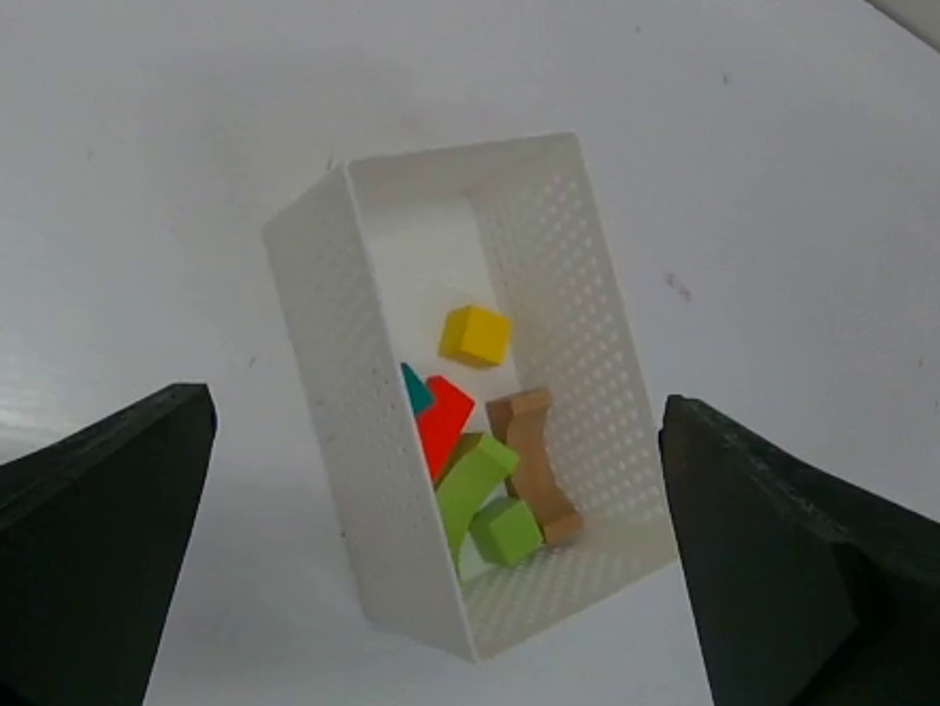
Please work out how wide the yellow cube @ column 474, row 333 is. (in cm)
3.4 centimeters
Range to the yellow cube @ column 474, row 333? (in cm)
42.1 centimeters
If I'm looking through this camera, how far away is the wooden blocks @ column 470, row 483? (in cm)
41.2 centimeters
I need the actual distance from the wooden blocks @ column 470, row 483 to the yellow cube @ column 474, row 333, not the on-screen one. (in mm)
74 millimeters
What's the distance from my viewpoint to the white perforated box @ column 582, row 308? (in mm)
401 millimeters
